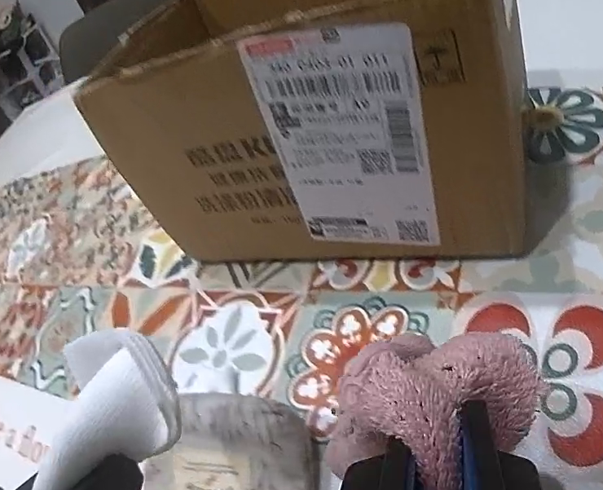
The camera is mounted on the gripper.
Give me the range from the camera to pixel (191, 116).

24.1 cm

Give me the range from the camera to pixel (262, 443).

21.8 cm

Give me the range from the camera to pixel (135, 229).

43.3 cm

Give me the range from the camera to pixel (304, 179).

25.2 cm

